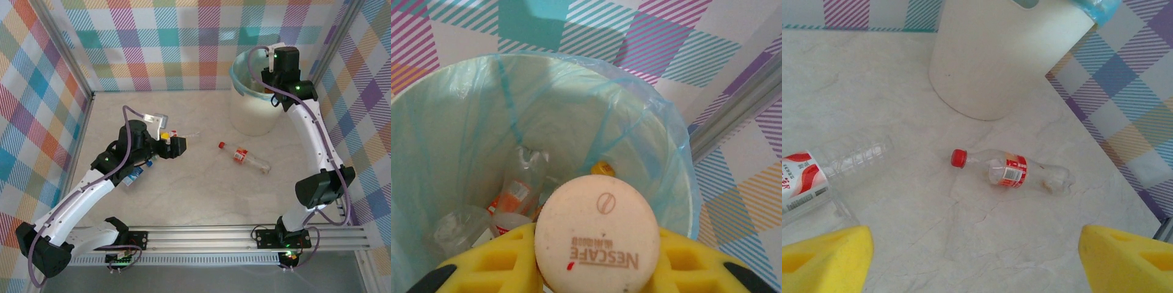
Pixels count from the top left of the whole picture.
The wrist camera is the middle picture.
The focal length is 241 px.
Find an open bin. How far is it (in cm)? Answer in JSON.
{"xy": [677, 152], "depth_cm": 23.7}
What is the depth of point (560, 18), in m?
0.321
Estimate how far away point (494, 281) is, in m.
0.057
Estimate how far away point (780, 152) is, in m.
0.374
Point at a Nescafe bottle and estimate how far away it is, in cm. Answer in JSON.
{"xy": [598, 235], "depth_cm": 6.2}
